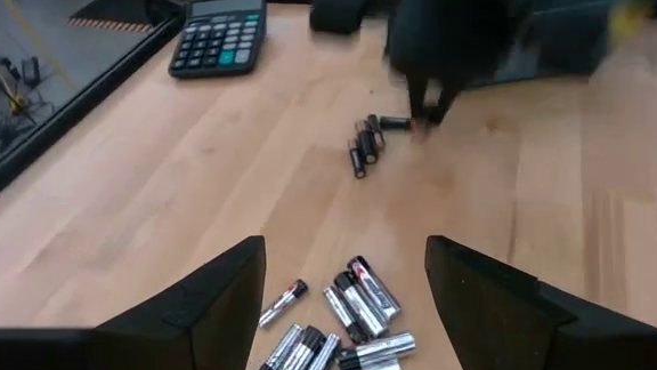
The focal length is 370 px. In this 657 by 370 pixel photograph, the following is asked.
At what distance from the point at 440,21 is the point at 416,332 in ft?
0.62

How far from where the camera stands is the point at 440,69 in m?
0.20

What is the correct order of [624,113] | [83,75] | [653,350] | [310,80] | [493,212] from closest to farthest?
[653,350] < [493,212] < [624,113] < [310,80] < [83,75]

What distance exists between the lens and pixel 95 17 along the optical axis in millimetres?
2939

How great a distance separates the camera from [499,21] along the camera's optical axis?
0.20 metres

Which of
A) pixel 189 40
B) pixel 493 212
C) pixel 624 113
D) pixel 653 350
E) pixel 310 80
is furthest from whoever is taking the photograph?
pixel 189 40

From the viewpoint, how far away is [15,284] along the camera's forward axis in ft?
1.00

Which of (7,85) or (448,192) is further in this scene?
(7,85)

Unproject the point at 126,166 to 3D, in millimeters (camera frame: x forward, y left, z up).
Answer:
(388, 217, 20)

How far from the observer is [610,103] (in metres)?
0.36

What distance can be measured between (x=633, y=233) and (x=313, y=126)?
0.28 m

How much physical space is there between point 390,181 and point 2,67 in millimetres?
3304

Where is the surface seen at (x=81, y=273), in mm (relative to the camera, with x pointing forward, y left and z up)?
(305, 210, -75)

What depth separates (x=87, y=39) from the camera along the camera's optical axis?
2708 millimetres

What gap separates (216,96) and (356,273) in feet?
0.98

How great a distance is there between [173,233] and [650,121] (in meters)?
0.44

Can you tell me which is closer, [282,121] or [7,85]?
[282,121]

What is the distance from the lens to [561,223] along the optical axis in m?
0.28

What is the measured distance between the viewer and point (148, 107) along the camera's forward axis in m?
0.46

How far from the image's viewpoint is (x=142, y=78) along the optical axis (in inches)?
19.87

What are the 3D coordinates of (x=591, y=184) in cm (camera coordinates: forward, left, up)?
(30.1, -21.1, 0.0)

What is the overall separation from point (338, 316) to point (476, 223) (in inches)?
5.16

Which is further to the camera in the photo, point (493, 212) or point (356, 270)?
point (493, 212)
